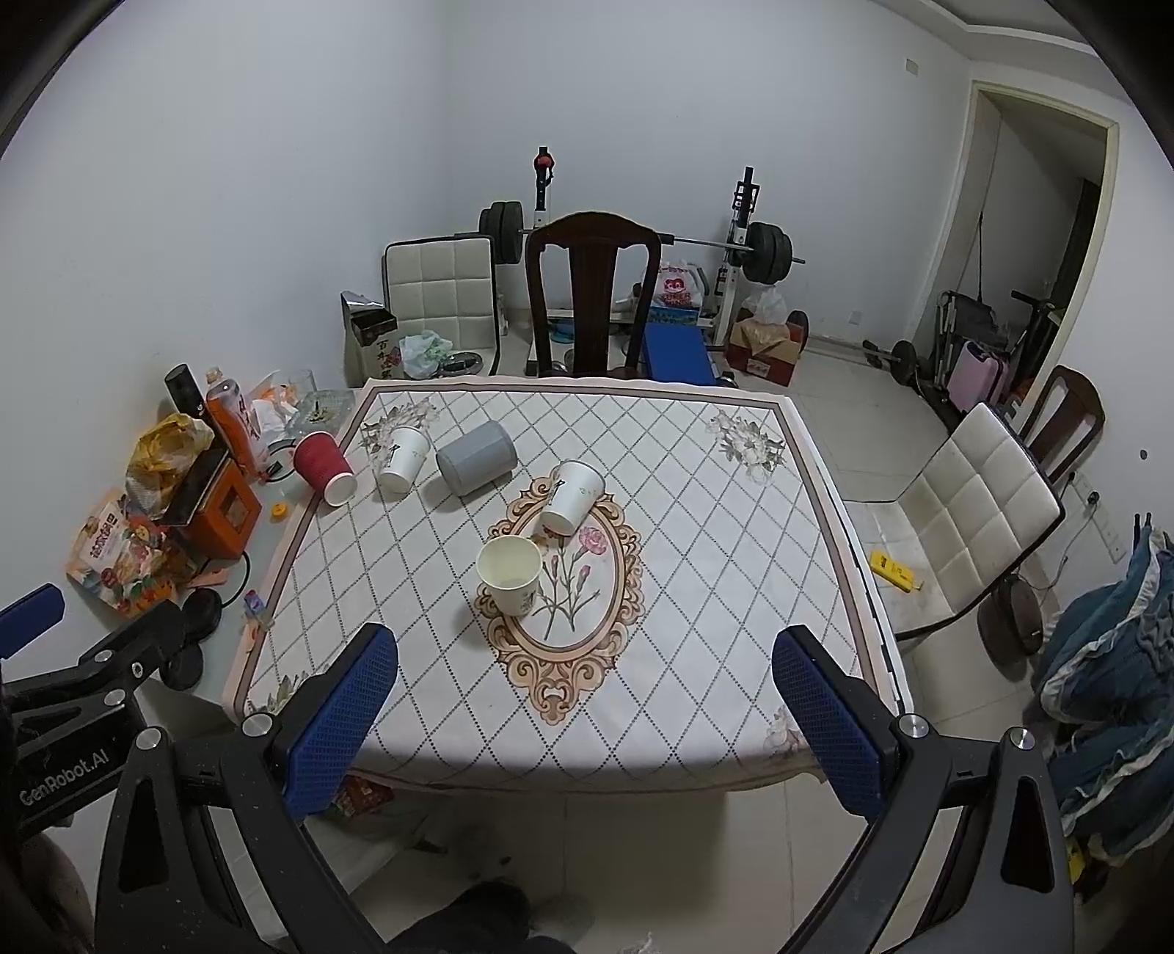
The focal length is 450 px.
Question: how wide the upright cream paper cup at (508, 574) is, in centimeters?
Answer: The upright cream paper cup at (508, 574): about 6.9cm.

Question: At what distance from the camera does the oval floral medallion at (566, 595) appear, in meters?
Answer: Its depth is about 0.580m.

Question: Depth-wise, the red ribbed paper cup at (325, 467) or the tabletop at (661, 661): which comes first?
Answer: Pretty sure it's the tabletop.

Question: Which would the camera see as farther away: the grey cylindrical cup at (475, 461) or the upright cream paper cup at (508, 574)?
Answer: Looks like the grey cylindrical cup.

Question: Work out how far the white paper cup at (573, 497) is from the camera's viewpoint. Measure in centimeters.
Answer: Looks like 61.8cm.

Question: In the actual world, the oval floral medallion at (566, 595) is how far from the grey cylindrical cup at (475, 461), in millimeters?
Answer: approx 233mm

